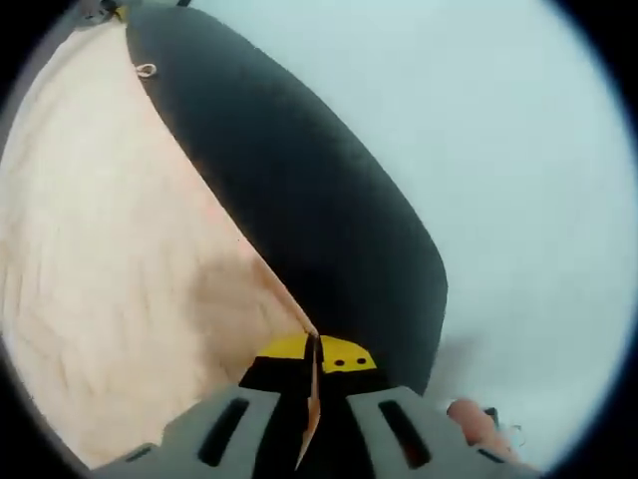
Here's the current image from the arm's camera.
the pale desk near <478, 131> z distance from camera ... 19.9 centimeters.
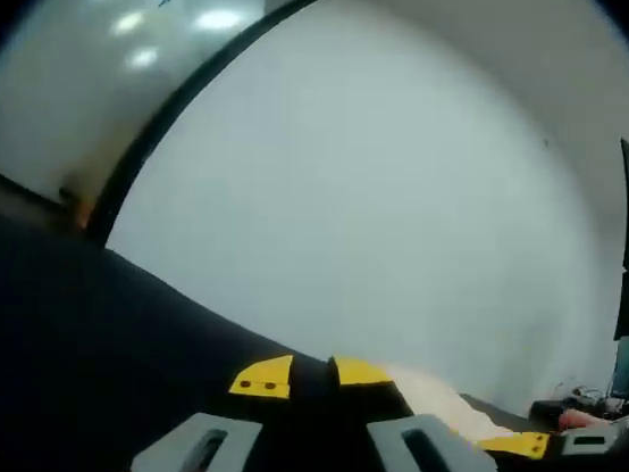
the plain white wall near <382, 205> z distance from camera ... 64.4 centimeters.
